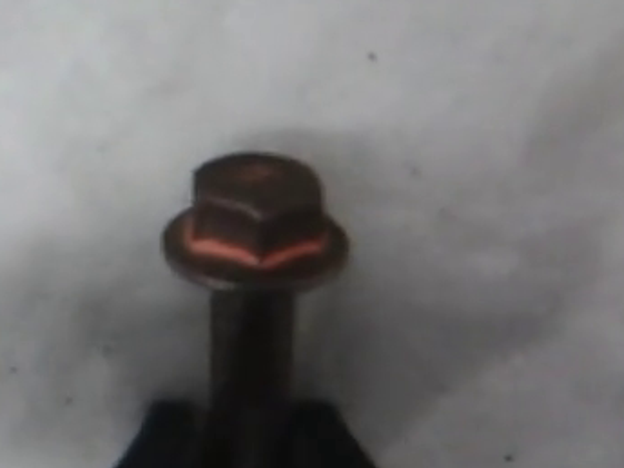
How much distance separates the camera from the spot at pixel column 176, row 51?
[A] 0.062 m
[B] 0.094 m
=> [B]
What's the camera depth reading for the spot at pixel column 572, row 17?
[A] 0.096 m
[B] 0.155 m
=> [A]
Q: distance between the spot at pixel column 89, row 345 and the spot at pixel column 243, row 448?
[A] 0.220 m
[B] 0.103 m
[C] 0.048 m
[D] 0.023 m
=> [D]
Let me know the depth of the spot at pixel column 89, row 345.
[A] 0.107 m
[B] 0.060 m
=> [A]
Where along the depth axis is the spot at pixel column 274, row 53, counting from the camera?
[A] 0.341 m
[B] 0.095 m
[C] 0.050 m
[D] 0.180 m
=> [B]
